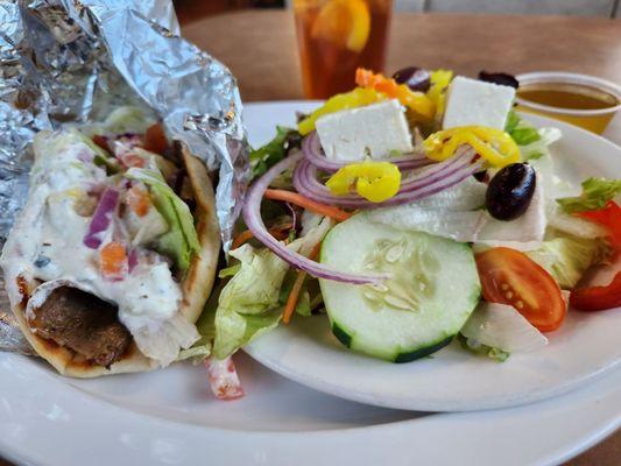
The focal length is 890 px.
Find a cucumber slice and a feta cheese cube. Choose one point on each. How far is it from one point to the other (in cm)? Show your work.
Cucumber slice: pixel (403, 296), depth ≈ 27.3 cm
Feta cheese cube: pixel (365, 132), depth ≈ 30.9 cm
Gap in the image plane ≈ 5.5 cm
Depth gap = 30.9 - 27.3 = 3.6 cm
Total distance = √(gap in the image plane² + depth gap²) = √(5.5² + 3.6²) = 6.6 cm
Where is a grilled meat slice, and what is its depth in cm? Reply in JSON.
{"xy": [82, 325], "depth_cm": 28.0}
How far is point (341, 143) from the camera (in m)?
0.31
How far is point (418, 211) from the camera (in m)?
0.29
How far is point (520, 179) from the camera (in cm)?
27.4
